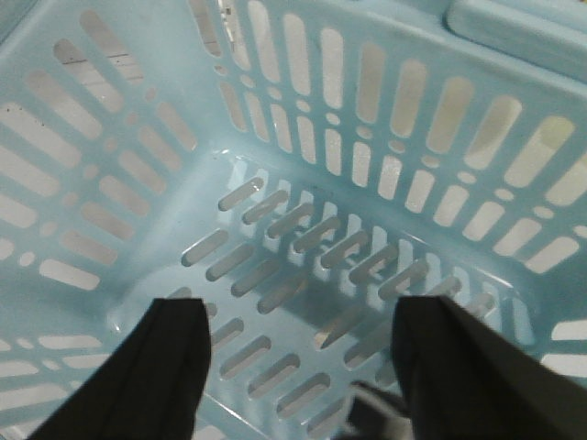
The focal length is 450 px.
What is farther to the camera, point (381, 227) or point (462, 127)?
point (381, 227)

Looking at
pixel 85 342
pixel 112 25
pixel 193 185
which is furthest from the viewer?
pixel 193 185

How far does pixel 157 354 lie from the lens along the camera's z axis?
0.289 ft

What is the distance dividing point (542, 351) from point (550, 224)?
8.3cm

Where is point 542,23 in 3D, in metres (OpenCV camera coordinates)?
(0.080, -0.059, 0.145)

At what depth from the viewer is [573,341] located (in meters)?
0.232

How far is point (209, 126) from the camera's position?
31.9cm

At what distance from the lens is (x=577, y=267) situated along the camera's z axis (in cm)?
23.3

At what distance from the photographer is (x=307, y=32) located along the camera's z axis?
201mm

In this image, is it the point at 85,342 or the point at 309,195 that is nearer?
the point at 85,342

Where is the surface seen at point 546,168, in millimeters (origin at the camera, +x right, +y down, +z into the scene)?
(109, -17, 194)

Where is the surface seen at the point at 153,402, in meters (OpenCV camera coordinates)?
(-0.023, 0.032, 0.076)

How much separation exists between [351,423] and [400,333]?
0.496 feet

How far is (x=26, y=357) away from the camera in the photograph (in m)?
0.220

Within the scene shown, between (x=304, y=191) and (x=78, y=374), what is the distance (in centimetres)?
18.1

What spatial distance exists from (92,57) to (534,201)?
0.737 ft

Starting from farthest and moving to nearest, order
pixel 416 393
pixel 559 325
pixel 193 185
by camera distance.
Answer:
1. pixel 193 185
2. pixel 559 325
3. pixel 416 393

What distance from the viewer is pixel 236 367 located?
0.953ft

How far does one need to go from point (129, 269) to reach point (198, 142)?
0.102 m

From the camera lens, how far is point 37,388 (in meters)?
0.221

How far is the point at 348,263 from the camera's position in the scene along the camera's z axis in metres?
0.308

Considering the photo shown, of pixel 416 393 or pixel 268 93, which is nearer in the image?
pixel 416 393
